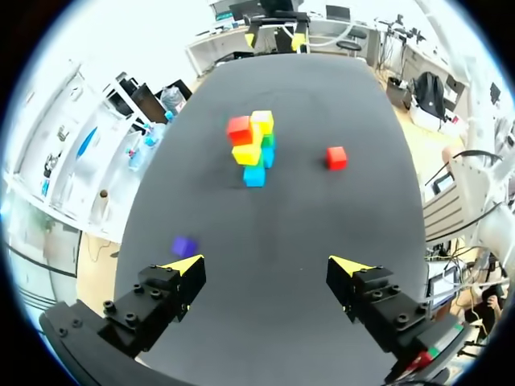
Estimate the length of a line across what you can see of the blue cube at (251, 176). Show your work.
Physical span ≈ 3.7 cm
Edges: (243, 176), (265, 176)
Apparent span = 265 − 243 = 22 px
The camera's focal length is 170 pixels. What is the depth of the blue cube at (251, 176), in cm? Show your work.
Distance = focal length × physical span / apparent span = 170 × 3.7 / 22 = 28.6 cm
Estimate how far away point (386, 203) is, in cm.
24.4
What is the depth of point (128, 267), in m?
0.290
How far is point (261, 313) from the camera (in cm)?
21.8
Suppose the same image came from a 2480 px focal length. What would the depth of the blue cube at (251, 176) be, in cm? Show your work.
Distance = focal length × physical span / apparent span = 2480 × 3.7 / 22 = 417.1 cm
